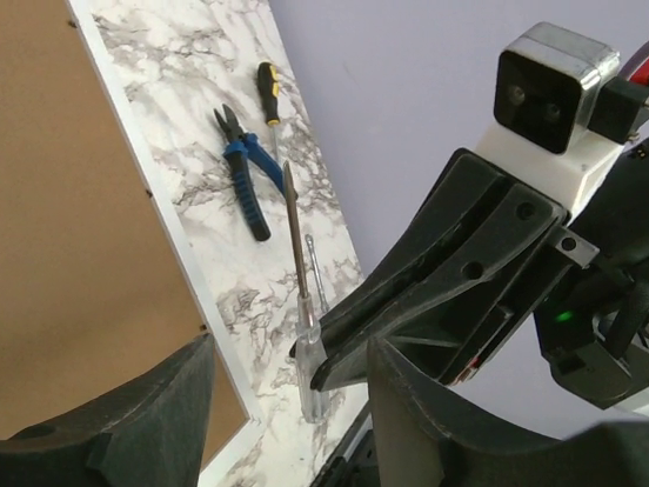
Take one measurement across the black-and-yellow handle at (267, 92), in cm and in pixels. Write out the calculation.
Real size ≈ 8.2 cm
Edges: (267, 62), (269, 125)
Apparent size = √((269 - 267)² + (125 - 62)²) = 63 px
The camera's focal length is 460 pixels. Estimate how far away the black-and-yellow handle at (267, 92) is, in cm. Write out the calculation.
Distance from the camera = focal length × real size / apparent size = 460 × 8.2 / 63 = 59.9 cm
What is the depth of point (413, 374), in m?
0.11
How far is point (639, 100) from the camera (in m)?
0.18
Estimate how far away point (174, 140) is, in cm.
43.7
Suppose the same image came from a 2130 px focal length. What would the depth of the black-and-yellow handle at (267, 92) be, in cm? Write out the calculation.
Distance from the camera = focal length × real size / apparent size = 2130 × 8.2 / 63 = 277.2 cm
